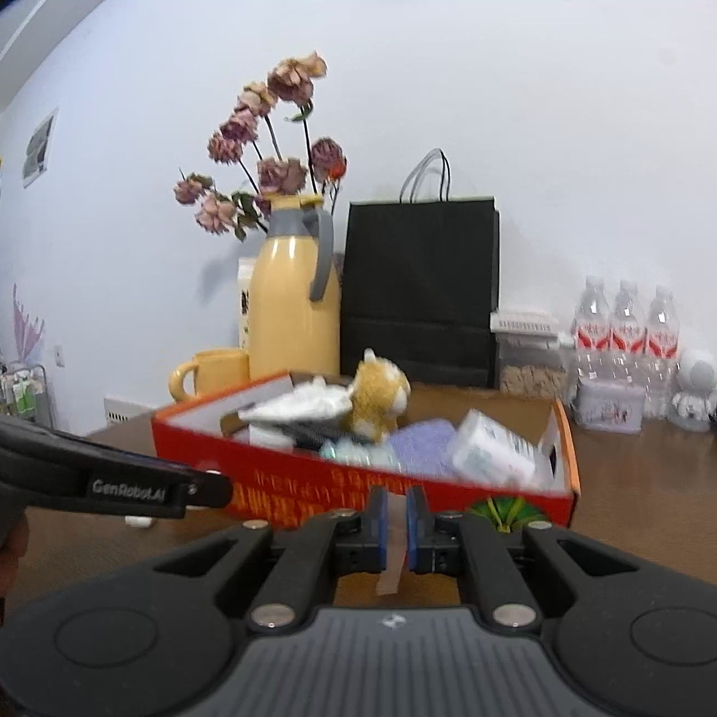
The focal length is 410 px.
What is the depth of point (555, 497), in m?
0.210
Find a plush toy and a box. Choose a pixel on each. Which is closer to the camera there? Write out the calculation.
Plush toy: pixel (381, 389), depth ≈ 38.9 cm
Box: pixel (283, 488), depth ≈ 26.7 cm
Comparison: 26.7 < 38.9
Closer: box
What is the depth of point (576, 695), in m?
0.037
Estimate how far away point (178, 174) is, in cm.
86.2
